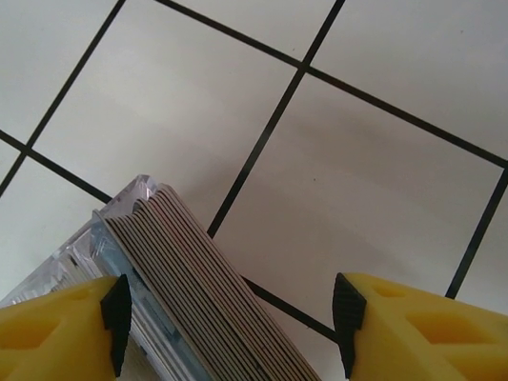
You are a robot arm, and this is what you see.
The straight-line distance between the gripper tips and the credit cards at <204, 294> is 1.0 centimeters.
